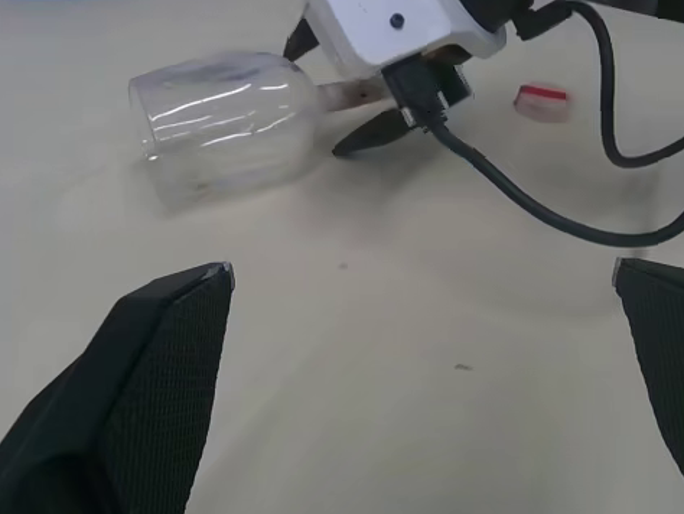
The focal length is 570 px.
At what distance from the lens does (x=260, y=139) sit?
293 millimetres

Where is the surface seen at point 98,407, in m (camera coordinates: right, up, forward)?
(-0.026, -0.016, 0.063)

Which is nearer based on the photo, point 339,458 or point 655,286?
point 655,286

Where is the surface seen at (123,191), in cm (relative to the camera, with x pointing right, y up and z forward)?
(-12.2, 3.7, 32.3)

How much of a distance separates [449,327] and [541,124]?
20.3cm

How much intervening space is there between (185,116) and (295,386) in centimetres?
14.6

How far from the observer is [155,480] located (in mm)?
71

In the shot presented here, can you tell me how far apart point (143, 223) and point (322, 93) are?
11.7 cm

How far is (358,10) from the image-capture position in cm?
23.5

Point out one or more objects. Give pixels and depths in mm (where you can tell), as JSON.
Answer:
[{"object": "glass", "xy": [224, 140]}, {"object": "small red-and-white cap", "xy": [543, 97], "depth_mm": 387}]

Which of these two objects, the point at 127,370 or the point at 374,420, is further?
the point at 374,420

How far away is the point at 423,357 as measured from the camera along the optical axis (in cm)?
23.5

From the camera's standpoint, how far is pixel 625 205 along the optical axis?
0.313 meters

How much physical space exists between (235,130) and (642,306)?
0.234 m

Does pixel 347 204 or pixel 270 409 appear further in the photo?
pixel 347 204

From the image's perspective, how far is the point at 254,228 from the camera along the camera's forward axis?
29.4 cm

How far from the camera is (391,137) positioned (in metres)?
0.308

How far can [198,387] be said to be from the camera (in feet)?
0.284
